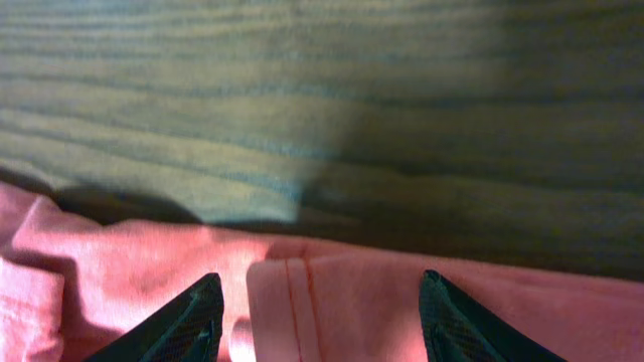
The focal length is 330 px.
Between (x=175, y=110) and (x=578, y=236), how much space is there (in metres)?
0.166

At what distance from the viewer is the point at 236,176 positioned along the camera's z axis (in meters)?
0.140

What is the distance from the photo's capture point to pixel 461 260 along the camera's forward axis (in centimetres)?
11.7

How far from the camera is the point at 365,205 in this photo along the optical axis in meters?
0.128

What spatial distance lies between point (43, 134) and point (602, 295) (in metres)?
0.247

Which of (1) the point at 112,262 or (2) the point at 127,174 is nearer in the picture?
(1) the point at 112,262

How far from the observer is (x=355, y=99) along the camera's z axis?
128 mm

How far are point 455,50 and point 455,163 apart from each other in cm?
4.2

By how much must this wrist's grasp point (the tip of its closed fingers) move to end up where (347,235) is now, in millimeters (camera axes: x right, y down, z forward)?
(12, -13, 35)

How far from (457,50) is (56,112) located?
187 millimetres

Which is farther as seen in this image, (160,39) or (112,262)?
(160,39)

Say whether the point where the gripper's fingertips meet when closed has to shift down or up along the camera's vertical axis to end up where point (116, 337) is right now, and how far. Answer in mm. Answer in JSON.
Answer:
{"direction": "down", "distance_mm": 25}

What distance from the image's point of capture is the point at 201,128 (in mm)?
143

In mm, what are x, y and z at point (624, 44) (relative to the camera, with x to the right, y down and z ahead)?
(102, -45, 108)

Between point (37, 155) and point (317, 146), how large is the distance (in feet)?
0.479

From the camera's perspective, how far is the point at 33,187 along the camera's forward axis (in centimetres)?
16.5

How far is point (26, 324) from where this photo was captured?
0.400ft

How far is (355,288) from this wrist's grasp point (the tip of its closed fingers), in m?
0.027

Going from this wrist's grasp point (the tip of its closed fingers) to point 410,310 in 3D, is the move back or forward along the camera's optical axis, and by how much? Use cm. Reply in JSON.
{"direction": "forward", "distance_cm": 1.9}

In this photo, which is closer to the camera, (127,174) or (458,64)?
(458,64)

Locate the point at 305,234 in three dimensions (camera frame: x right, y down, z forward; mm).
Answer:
(-6, 22, 133)

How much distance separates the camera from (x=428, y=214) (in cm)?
12.3

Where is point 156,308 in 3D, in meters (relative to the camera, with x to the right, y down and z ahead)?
(-0.062, 0.049, 0.124)

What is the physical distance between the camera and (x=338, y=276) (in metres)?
0.119

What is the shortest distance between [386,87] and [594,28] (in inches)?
2.80
